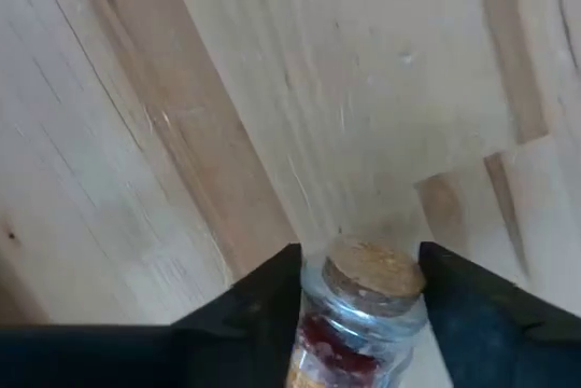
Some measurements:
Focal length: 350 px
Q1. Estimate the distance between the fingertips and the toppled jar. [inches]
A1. 0.9

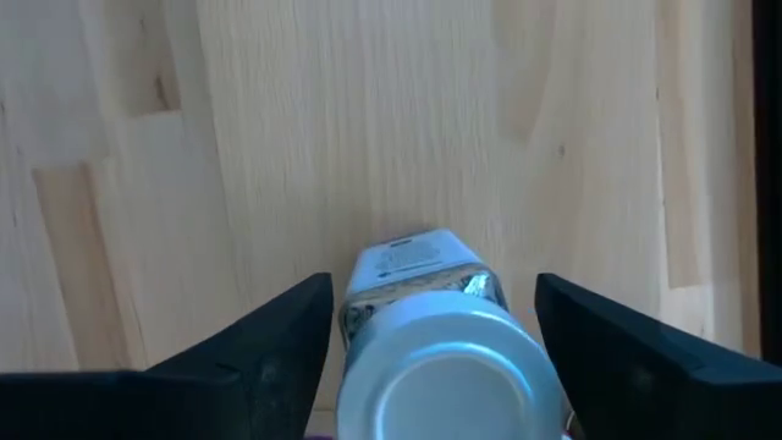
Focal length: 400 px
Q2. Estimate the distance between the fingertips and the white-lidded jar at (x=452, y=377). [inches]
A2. 1.4

